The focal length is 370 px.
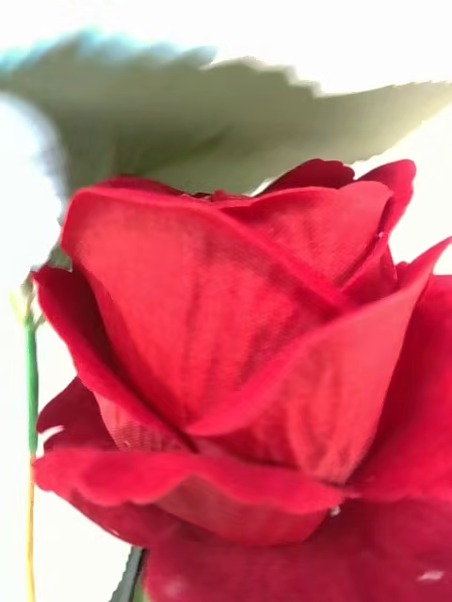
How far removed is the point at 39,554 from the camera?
15.2 cm

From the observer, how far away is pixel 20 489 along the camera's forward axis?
155 mm

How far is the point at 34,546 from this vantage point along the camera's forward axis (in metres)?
0.153
